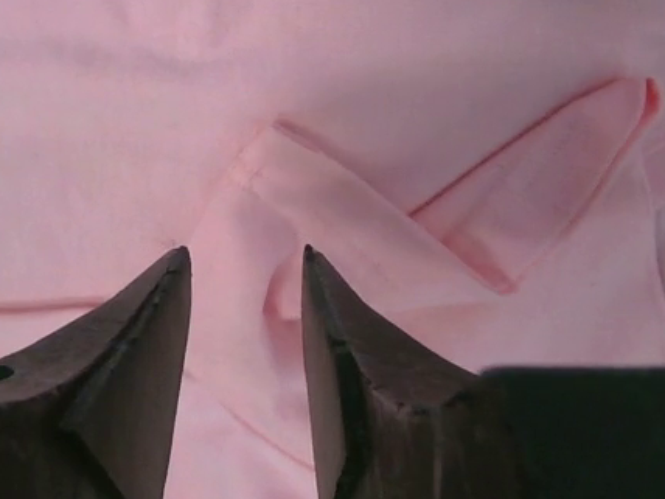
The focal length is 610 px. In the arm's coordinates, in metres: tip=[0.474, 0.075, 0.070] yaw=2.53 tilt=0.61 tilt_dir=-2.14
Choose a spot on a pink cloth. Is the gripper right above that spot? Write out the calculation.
Pink cloth: pixel (437, 52)
Spot straight below the gripper: (256, 203)
Gap right in the picture ≈ 0.055 m
Gap up in the picture ≈ 0.048 m
Picture right, in the arm's axes = (cos(yaw), sin(yaw)) = (cos(2.53), sin(2.53)) = (-0.819, 0.574)
Picture up, in the arm's axes = (-sin(yaw), cos(yaw)) = (-0.574, -0.819)
Move = gap right · picture right + gap up · picture up = 0.055 · (-0.819, 0.574) + 0.048 · (-0.574, -0.819) = (-0.073, -0.008) m
Target = tip + move = (0.474, 0.075) + (-0.073, -0.008) = (0.401, 0.067) m
Length of the move = √((-0.073)² + (-0.008)²) = 0.073 m
Lined up (within 0.02 m)? 0.073 ≥ 0.02, so no
